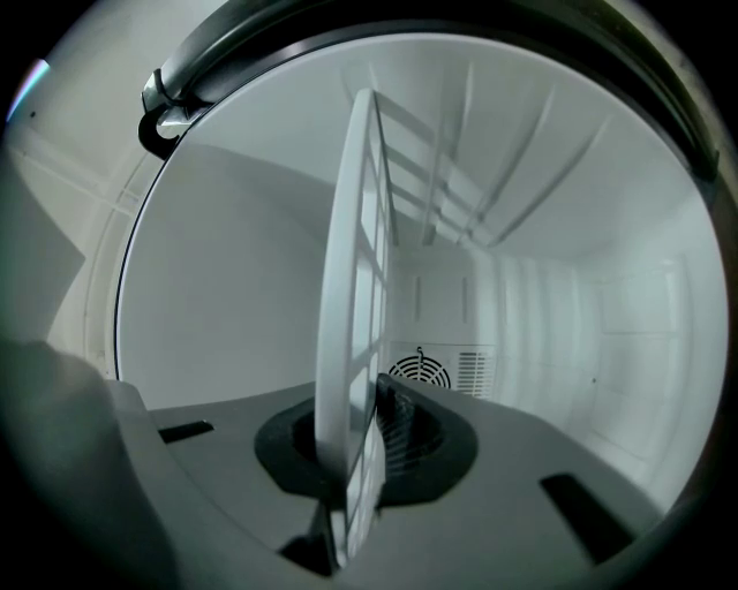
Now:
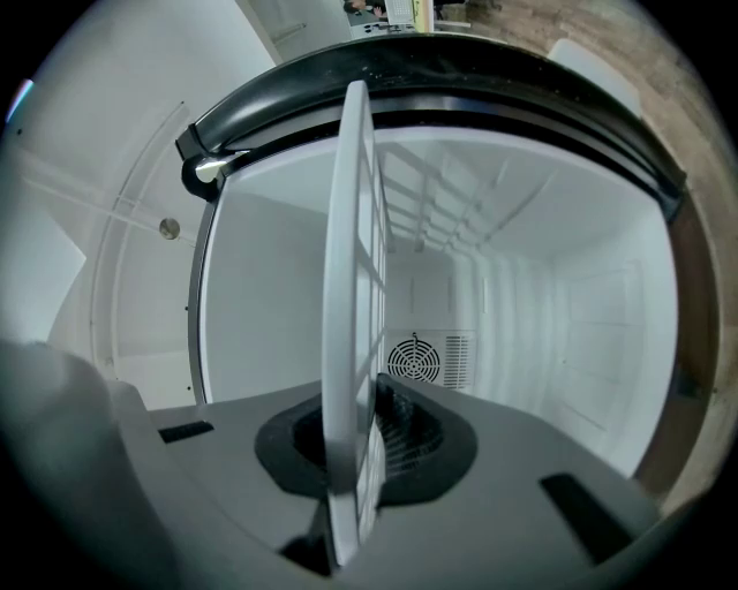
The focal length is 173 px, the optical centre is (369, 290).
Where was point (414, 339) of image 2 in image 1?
[419, 355]
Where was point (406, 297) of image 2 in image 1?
[410, 303]
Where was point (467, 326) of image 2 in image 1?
[485, 340]
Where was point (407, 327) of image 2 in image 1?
[411, 340]
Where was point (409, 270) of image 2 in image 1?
[415, 269]
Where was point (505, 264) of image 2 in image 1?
[528, 265]
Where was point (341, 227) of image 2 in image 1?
moved
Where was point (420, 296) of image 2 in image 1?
[428, 302]
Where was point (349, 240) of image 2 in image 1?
moved
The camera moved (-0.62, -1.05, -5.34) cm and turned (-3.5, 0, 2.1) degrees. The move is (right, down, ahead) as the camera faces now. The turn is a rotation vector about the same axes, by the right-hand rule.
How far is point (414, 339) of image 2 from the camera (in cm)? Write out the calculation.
In image 1: (419, 355)
Lens distortion: small
Without the rotation = (419, 355) rotated by (3.5, 0, -2.1) degrees = (420, 341)
Disparity in x = 420 - 414 = 6 px, too small to triangulate
Depth ≈ 25.2 cm
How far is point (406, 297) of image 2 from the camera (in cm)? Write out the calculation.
In image 1: (410, 303)
Lens distortion: small
Without the rotation = (410, 303) rotated by (3.5, 0, -2.1) degrees = (410, 291)
Disparity in y = 291 - 297 = -6 px, too small to triangulate
Depth ≈ 26.1 cm
